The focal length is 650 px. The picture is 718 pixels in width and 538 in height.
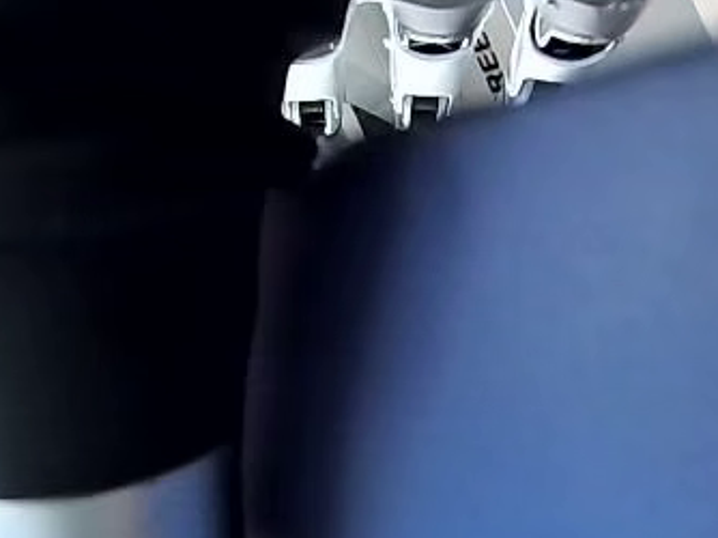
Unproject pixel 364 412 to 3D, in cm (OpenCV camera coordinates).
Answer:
(0.1, 2.5, 11.0)

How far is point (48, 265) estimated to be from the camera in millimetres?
76

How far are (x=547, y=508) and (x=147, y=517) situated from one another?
5.8cm

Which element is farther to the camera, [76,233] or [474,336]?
[474,336]

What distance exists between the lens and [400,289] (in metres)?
0.106

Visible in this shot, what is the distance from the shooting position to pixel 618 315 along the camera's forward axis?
9.0 cm

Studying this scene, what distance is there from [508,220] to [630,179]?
0.017 metres

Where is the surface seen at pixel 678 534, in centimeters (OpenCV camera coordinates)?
(4.2, 3.5, 8.6)

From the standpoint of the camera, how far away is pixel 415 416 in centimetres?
10.6

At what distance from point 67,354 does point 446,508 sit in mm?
63

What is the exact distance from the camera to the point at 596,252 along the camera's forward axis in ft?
0.295

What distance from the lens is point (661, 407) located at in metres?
0.087

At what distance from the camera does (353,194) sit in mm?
108

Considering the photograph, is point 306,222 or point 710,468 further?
point 306,222

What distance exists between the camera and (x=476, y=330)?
0.101 m

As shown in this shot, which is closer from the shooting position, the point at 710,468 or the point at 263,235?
the point at 710,468

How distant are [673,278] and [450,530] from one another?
5.1cm

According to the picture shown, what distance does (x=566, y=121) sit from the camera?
3.52 inches

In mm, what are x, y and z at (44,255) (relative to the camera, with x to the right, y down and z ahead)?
(-38, -2, 76)

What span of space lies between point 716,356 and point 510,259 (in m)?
0.029
